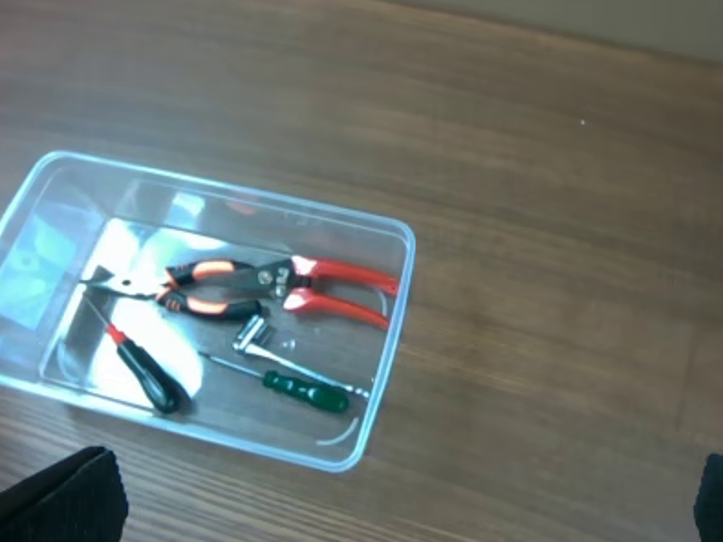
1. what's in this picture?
An open see-through bin of assorted hand tools on a wooden surface, seen from above with dark gripper tips at the edges.
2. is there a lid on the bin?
No, the bin is open on top.
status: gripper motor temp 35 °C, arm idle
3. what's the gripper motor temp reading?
The gripper motor is at 35 °C.
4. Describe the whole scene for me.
A clear plastic bin sits on a brown wood-grain surface, holding several hand tools with red, black-and-orange and green handles, plus a shiny metal one. Dark gripper tips show at the lower left and right edges, and the surface to the right of the bin is mostly empty.
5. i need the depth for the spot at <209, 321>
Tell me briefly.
I'd estimate 0.533 m.
